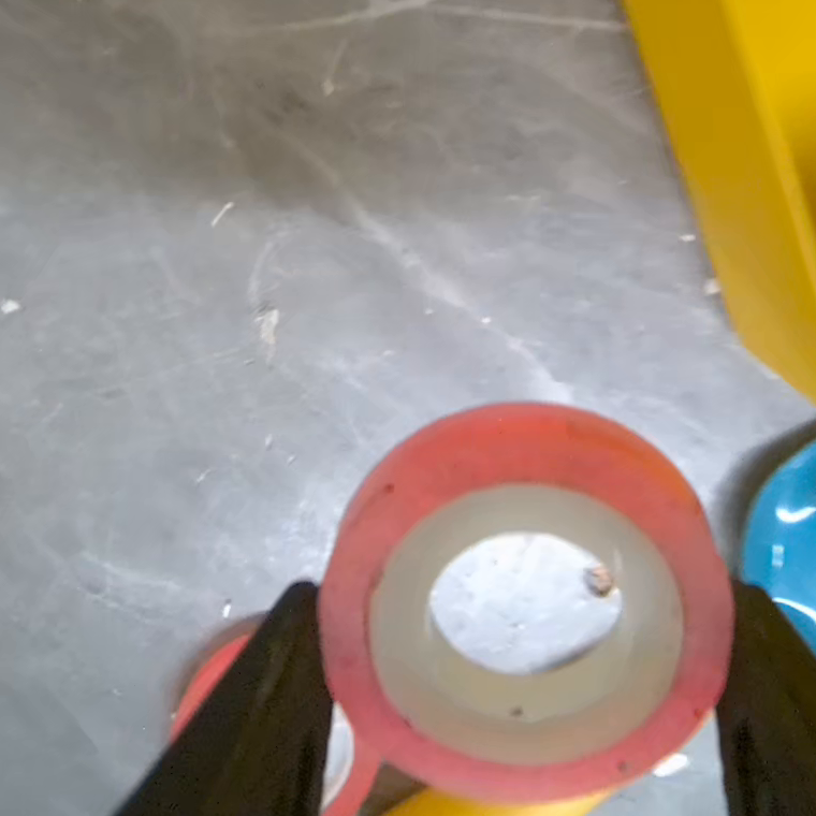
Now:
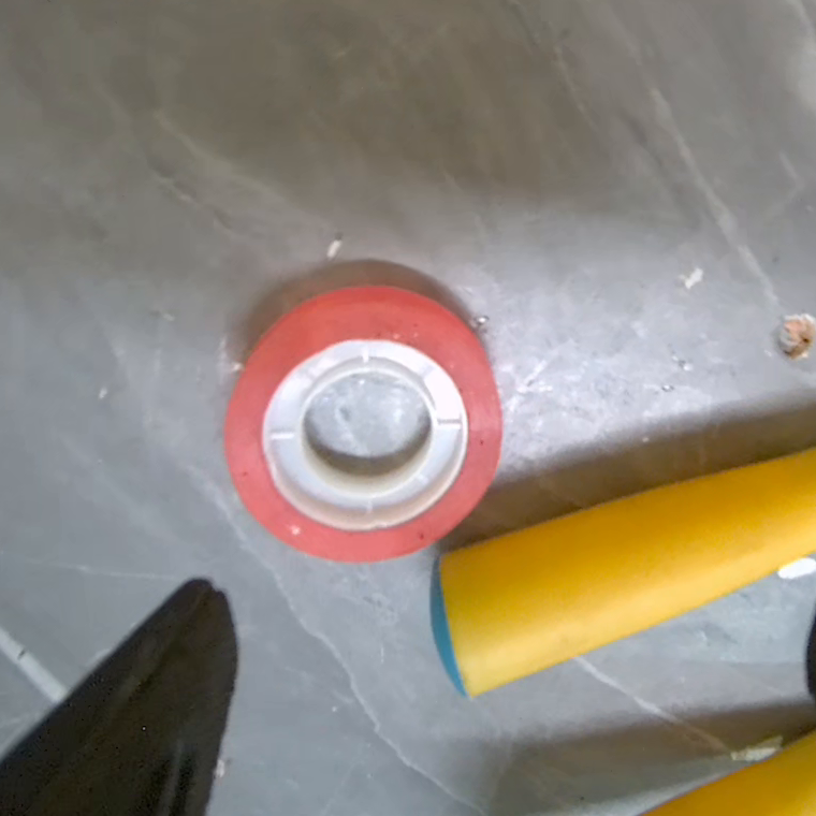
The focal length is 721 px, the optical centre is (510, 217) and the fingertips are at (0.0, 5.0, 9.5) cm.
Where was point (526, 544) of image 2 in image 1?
[415, 808]
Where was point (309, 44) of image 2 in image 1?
[178, 477]
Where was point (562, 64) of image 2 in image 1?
[361, 439]
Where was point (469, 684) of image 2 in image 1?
out of view
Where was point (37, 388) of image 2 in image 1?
[30, 769]
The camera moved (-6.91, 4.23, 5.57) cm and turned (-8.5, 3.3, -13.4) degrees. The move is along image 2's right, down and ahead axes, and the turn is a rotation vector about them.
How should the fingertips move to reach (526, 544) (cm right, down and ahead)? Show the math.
Same point in image 1: (415, 808)
Lens distortion: small
Without the rotation = (415, 808) rotated by (8.5, -3.3, 13.4) degrees = (272, 617)
Parallax in x = 272 − 526 = -254 px
Pixels from centre = 272 − 510 = -238 px
Depth = (focal length × move right − pixels from centre × move ahead) / parallax = (721 × (-6.91) − (-238) × 5.57) / (-254) = (-4982.11 − (-1325.66)) / (-254) = -3656.45 / (-254) = 14.4 cm
Right of the camera ≈ 0.3 cm
Down from the camera ≈ 6.1 cm
From the fingertips = (right, down, depth) − fingertips = (0.3, 6.1, 14.4) − (0.0, 5.0, 9.5) = (0.3, 1.1, 4.9) cm
Would closing now pinch that exact spot? no
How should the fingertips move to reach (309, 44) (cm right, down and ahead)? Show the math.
Same point in image 1: (178, 477)
Lens distortion: small, but non-square pixels can throw off triangulation
Depth by eye ≈ 13.1 cm
Right of the camera ≈ -3.7 cm
Down from the camera ≈ -2.9 cm
From the fingertips = (right, down, depth) − fingertips = (-3.7, -2.9, 13.1) − (0.0, 5.0, 9.5) = (-3.7, -7.9, 3.6) cm
Would closing now pinch that exact spot? no
